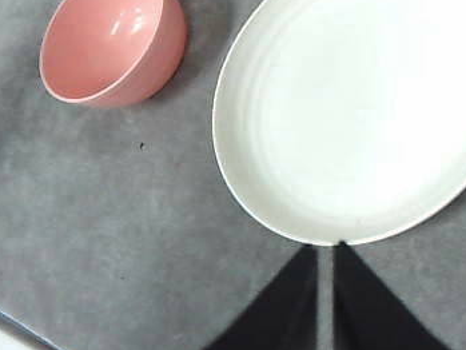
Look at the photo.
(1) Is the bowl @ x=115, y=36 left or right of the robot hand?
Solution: left
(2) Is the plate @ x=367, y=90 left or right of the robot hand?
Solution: right
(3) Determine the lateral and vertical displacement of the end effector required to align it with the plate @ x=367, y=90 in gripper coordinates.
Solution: right by 28 millimetres, down by 48 millimetres
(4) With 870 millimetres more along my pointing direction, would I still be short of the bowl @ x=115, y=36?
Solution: nope
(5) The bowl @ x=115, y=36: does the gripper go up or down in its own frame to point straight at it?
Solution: down
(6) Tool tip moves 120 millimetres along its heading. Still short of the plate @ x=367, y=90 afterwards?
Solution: yep
